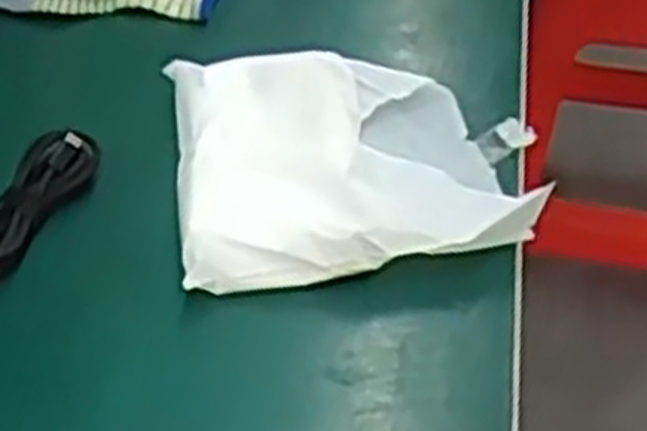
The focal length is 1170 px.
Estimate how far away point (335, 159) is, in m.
0.59
